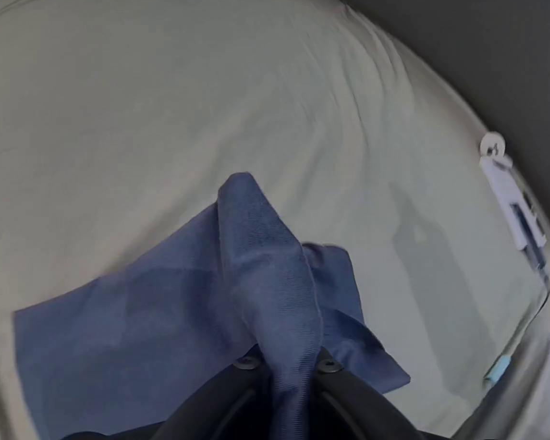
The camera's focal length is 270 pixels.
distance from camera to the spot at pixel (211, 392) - 7.2 centimetres.
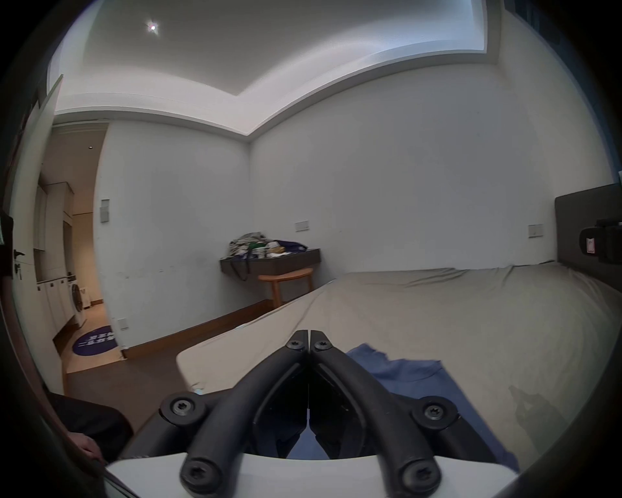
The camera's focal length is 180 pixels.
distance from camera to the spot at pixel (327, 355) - 8.0 centimetres.
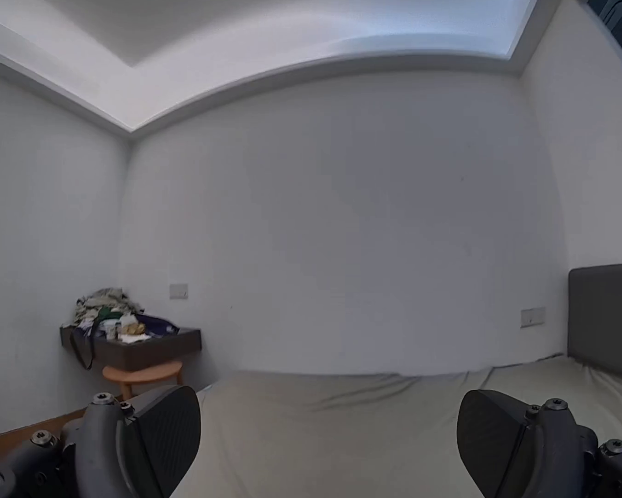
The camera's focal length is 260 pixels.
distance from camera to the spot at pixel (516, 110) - 119.6 centimetres.
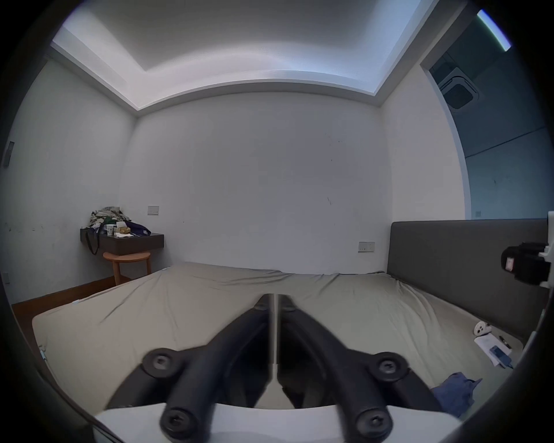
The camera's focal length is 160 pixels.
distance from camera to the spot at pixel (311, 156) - 141.4 centimetres.
